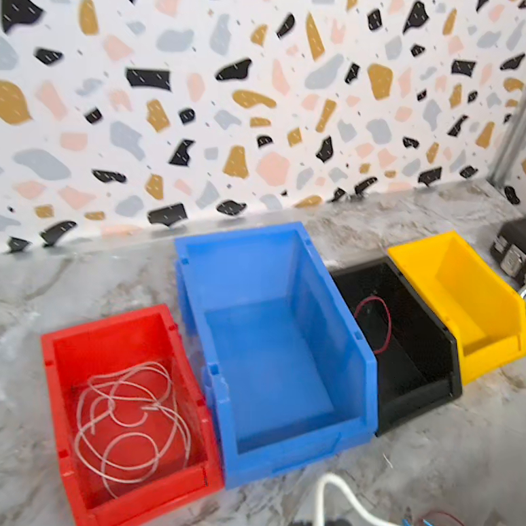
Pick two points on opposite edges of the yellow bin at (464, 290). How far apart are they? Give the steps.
Physical size: about 18.5 cm
Opposite edges: (432, 236), (506, 364)
Size in the image = sqrt((506 - 432)^2 + (364 - 236)^2) = 148 px
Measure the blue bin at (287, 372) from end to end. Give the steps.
Physical size: about 24.4 cm
Opposite edges: (247, 230), (312, 462)
Size in the image = sqrt((312 - 247)^2 + (462 - 230)^2) = 241 px
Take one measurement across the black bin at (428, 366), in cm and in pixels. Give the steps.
Physical size: about 18.3 cm
Opposite edges: (379, 259), (424, 413)
Size in the image = sqrt((424 - 379)^2 + (413 - 259)^2) = 160 px
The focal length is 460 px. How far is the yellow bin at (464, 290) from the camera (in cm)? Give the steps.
Distance = focal length * physical size / size in the image = 460 * 18.5 / 148 = 57.5 cm
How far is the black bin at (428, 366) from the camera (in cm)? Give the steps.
Distance = focal length * physical size / size in the image = 460 * 18.3 / 160 = 52.6 cm
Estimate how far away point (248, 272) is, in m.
0.555
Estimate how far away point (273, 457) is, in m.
0.411
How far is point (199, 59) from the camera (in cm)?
56.3
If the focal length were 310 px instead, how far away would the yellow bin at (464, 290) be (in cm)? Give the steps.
Distance = focal length * physical size / size in the image = 310 * 18.5 / 148 = 38.8 cm
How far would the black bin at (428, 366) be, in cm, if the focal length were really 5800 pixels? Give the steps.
Distance = focal length * physical size / size in the image = 5800 * 18.3 / 160 = 663.4 cm
